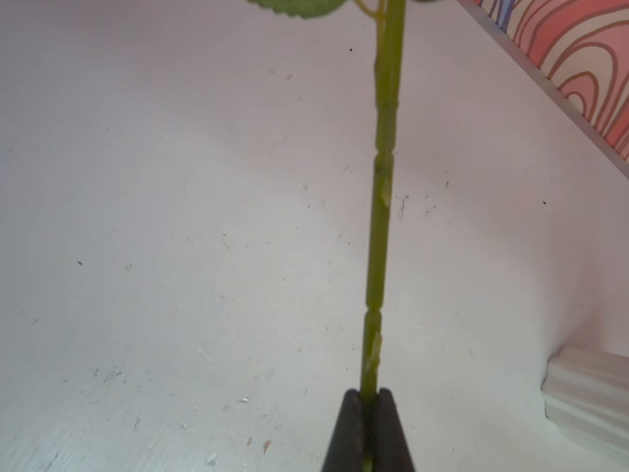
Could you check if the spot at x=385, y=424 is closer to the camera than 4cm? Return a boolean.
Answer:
false
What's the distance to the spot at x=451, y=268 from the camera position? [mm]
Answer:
291mm
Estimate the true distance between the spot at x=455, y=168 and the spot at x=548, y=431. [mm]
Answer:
251mm
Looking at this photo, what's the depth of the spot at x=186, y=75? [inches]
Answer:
10.2in
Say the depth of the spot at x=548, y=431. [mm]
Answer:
300mm
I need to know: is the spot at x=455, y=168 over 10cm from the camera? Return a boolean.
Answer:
true
